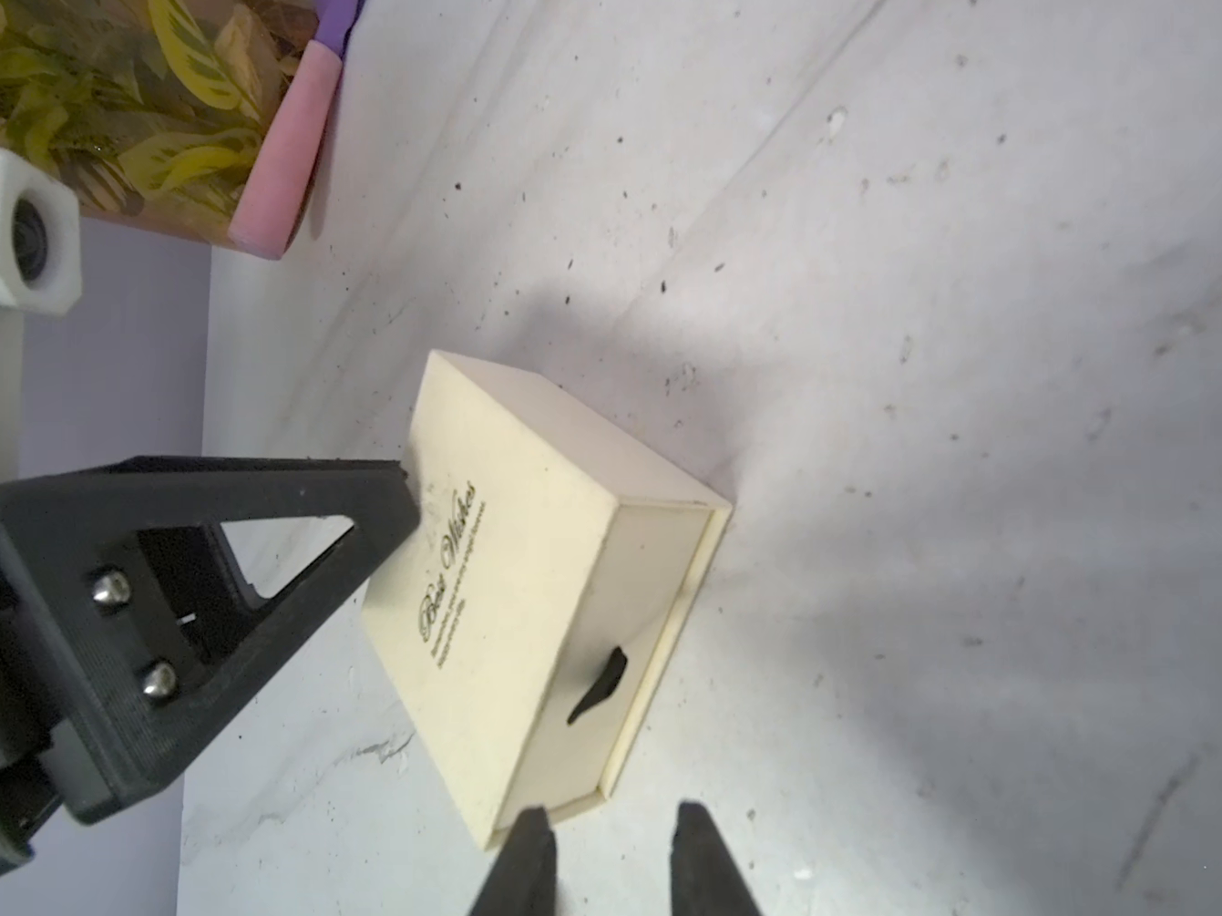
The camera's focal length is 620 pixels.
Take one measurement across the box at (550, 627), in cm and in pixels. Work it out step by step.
Real size ≈ 7.6 cm
Opposite edges: (390, 559), (662, 674)
Apparent size = √((662 - 390)² + (674 - 559)²) = 295 px
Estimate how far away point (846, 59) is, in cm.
11.7
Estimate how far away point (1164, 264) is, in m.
0.08
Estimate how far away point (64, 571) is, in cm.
12.1
